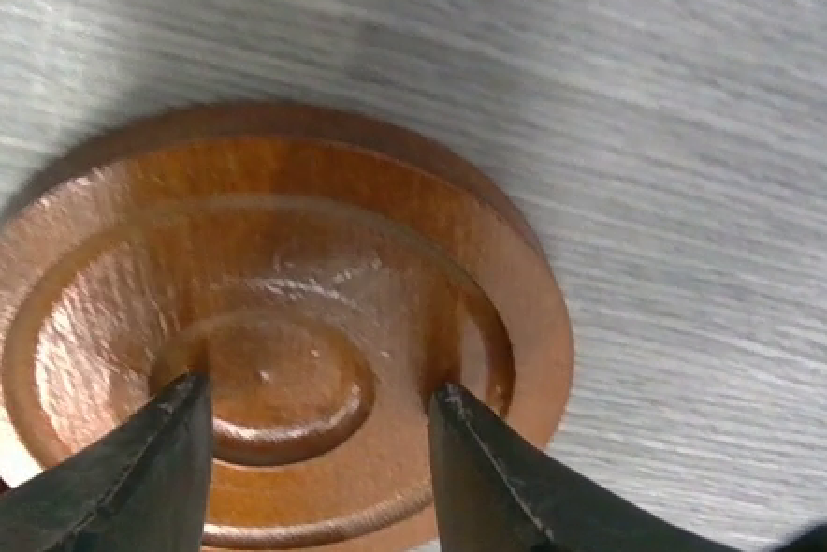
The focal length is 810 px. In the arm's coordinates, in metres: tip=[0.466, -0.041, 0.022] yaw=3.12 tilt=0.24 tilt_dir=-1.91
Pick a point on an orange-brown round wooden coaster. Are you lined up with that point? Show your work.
Orange-brown round wooden coaster: at (270, 247)
Going straight down, the gripper lands at: (318, 393)
Offset right in the picture: about -0.008 m
Offset up in the picture: about 0.033 m
Picture right, in the arm's axes = (cos(yaw), sin(yaw)) = (cos(3.12), sin(3.12)) = (-1.000, 0.022)
Picture up, in the arm's axes = (-sin(yaw), cos(yaw)) = (-0.022, -1.000)
Move = offset right * picture right + offset up * picture up = -0.008 * (-1.000, 0.022) + 0.033 * (-0.022, -1.000) = (0.007, -0.033) m
Goal = tip + move = (0.466, -0.041) + (0.007, -0.033) = (0.473, -0.074) m
Length of the move = sqrt(0.007^2 + (-0.033)^2) = 0.034 m
Lined up (within 0.02 m)? 0.034 >= 0.02, so no
